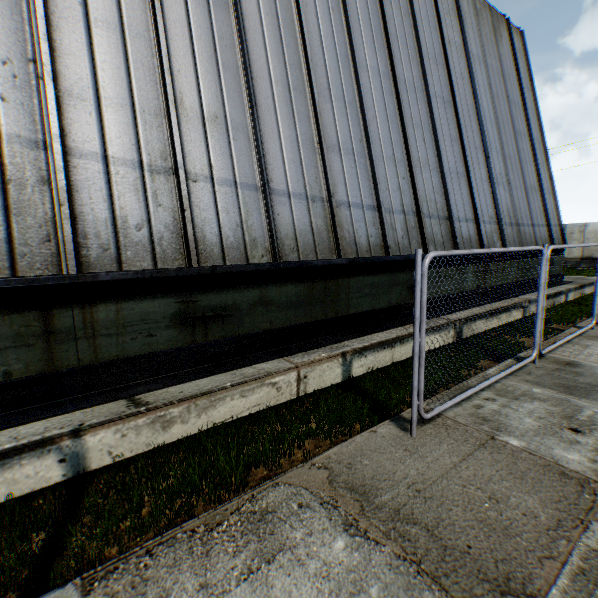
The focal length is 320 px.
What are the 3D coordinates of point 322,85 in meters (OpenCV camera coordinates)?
(0.48, -4.44, 6.55)

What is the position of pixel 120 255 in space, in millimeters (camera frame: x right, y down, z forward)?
(-2305, -566, 4061)

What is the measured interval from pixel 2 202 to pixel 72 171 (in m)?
0.81

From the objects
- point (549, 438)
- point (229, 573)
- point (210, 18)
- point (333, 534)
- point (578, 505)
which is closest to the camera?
point (229, 573)

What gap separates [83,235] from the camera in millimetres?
3849

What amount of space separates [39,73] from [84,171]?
124cm

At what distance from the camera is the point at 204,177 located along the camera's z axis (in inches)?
190

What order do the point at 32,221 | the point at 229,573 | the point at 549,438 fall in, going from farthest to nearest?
the point at 549,438, the point at 32,221, the point at 229,573

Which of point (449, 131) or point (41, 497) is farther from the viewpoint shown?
point (449, 131)

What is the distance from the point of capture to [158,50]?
463 centimetres

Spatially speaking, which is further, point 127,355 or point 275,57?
point 275,57

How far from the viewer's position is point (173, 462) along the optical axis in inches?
137

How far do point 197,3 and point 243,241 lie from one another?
398 centimetres

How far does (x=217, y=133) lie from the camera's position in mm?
5043

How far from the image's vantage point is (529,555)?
7.95ft

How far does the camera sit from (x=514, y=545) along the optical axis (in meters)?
2.50

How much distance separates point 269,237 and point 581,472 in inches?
189

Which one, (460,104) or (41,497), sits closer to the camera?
(41,497)

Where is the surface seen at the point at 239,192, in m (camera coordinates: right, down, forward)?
(-0.98, -1.74, 5.16)

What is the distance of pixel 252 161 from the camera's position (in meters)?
5.36

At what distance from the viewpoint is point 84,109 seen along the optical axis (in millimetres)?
3991

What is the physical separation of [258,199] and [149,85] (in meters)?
2.20

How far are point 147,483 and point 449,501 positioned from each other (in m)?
2.89
